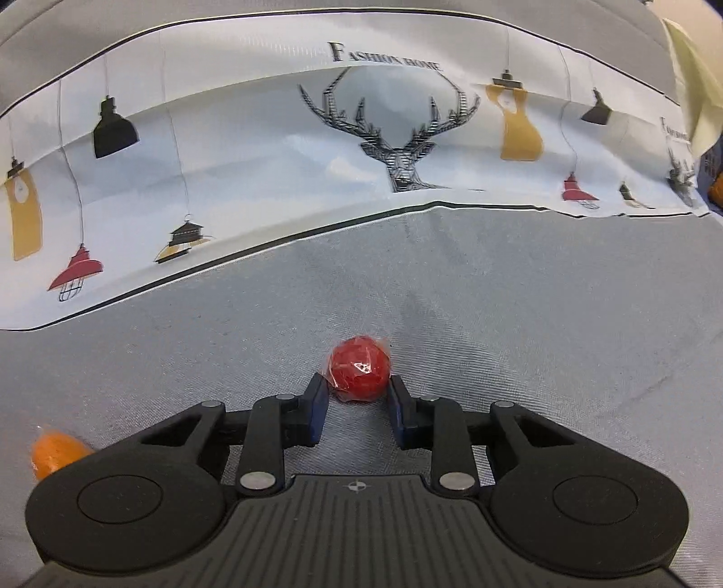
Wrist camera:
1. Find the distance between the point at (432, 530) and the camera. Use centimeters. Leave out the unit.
4.5
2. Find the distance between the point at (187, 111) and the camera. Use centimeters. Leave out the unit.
25.9
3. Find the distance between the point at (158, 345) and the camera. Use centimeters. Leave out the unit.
19.1
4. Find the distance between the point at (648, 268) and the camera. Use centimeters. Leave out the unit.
23.8
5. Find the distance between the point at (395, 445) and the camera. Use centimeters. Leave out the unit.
14.1
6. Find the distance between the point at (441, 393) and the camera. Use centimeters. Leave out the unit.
15.6
